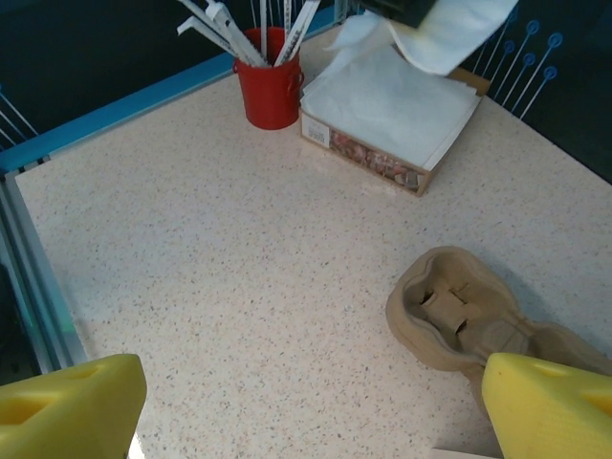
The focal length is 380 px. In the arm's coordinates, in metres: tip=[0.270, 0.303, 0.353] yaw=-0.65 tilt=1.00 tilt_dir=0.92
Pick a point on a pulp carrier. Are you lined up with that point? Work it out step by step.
Pulp carrier: at (466, 316)
Going straight down, the gripper lands at: (313, 435)
Offset right in the image ≈ 0.161 m
Offset up in the image ≈ 0.106 m
Image right, in the arm's axes = (cos(yaw), sin(yaw)) = (cos(-0.65), sin(-0.65)) = (0.796, -0.605)
Image up, in the arm's axes = (-sin(yaw), cos(yaw)) = (0.605, 0.796)
Move = offset right × image right + offset up × image up = 0.161 × (0.796, -0.605) + 0.106 × (0.605, 0.796) = (0.192, -0.013) m
Target = tip + move = (0.270, 0.303) + (0.192, -0.013) = (0.462, 0.290) m
Distance to move = √(0.192² + (-0.013)²) = 0.192 m
Lined up (within 0.02 m)? 0.192 ≥ 0.02, so no
